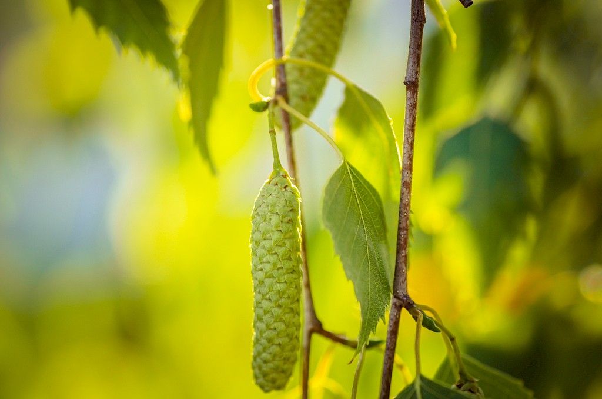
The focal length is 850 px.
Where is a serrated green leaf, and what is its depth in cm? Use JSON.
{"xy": [360, 242], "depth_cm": 12.7}
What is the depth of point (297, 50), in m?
0.161
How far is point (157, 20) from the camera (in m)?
0.164
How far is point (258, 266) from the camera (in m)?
0.133
